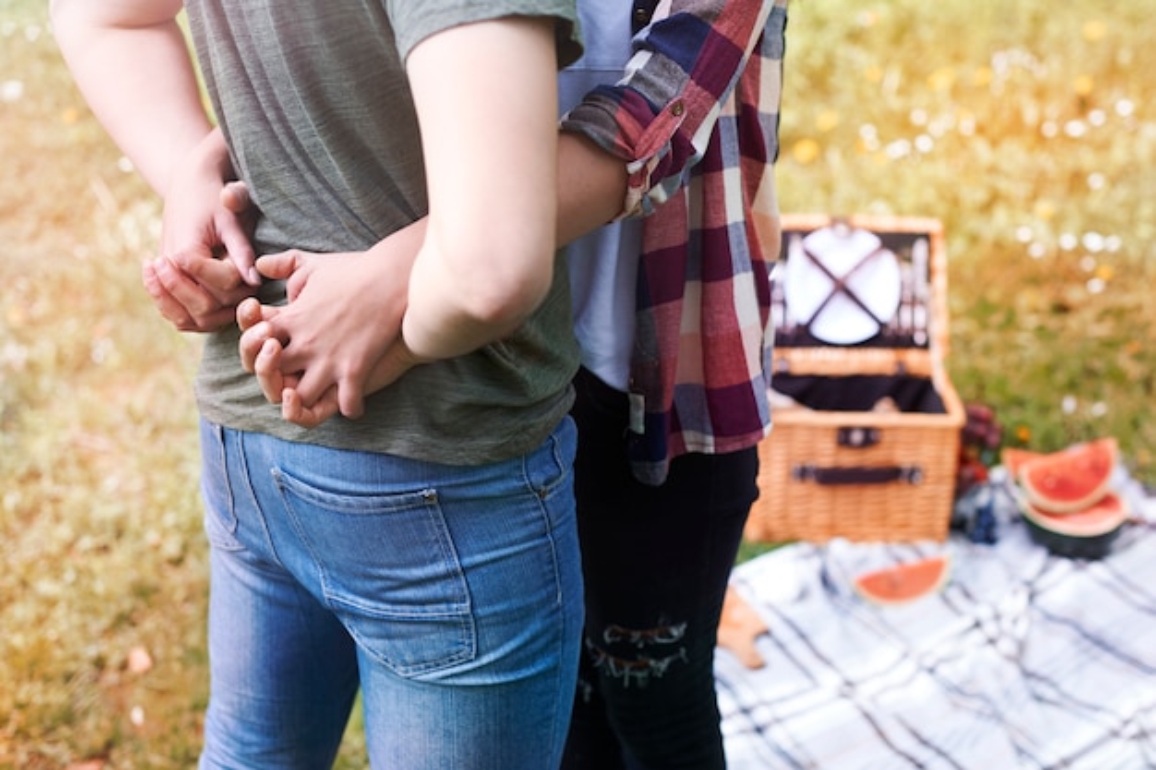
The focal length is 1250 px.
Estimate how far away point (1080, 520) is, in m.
3.135
